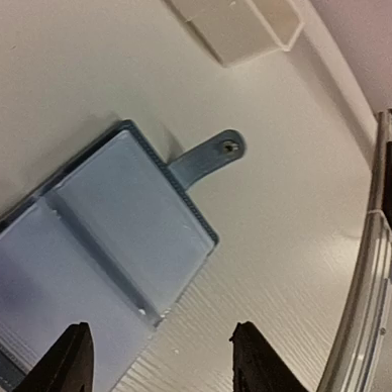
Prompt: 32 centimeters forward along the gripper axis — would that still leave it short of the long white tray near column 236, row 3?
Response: no

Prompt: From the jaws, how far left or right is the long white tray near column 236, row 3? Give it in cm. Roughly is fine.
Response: From here, 6 centimeters right.

